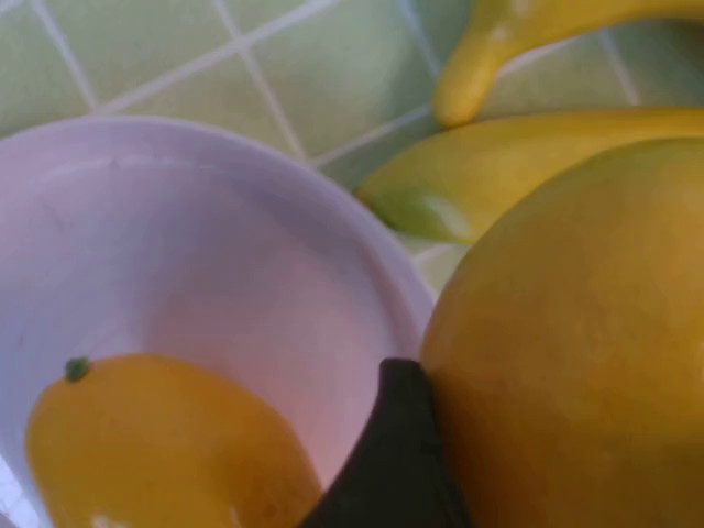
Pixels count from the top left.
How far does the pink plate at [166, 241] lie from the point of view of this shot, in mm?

Somewhere near 229mm.

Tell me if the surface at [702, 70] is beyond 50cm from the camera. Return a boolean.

False

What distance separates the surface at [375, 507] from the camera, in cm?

That's 6.8cm.

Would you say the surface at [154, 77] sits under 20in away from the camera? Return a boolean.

True

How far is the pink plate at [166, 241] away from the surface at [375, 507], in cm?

Around 17.8cm, point to point.

